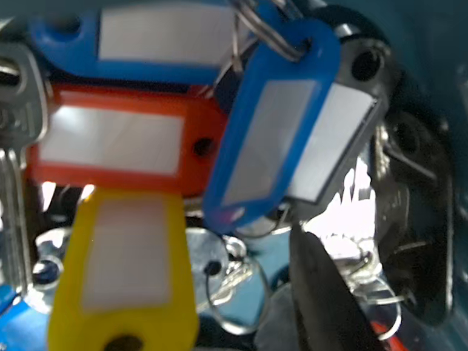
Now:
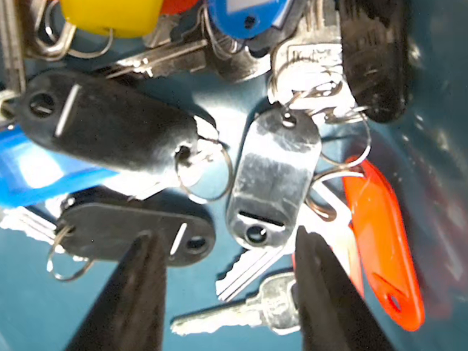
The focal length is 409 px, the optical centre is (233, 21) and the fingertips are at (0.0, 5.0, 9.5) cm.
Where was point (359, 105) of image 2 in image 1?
[393, 292]
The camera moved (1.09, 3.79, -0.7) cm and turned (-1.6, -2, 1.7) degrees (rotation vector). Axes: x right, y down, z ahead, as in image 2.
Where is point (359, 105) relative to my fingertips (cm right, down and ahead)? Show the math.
Match in image 1: (393, 292)
Lens distortion: small
Without the rotation = (393, 292) rotated by (1.6, 2, -1.7) degrees = (414, 275)
Parallax in y = 275 - 105 = 170 px
Pixels from centre = 275 - 21 = 254 px
Depth = (focal length · move down - pixels from centre · move ahead) / parallax = (409 · 3.79 - 254 · (-0.7)) / 170 = (1550.11 - (-177.8)) / 170 = 1727.91 / 170 = 10.2 cm
Right of the camera = (x - centre x) · depth / focal length = (359 - 233) · 10.2 / 409 = 3.1 cm
Down from the camera = (y - centre y) · depth / focal length = (105 - 21) · 10.2 / 409 = 2.1 cm
From the fingertips = (right, down, depth) - fingertips = (3.1, 2.1, 10.2) - (0.0, 5.0, 9.5) = (3.1, -2.9, 0.7) cm
If I closed now, would that point be between the fingertips? no
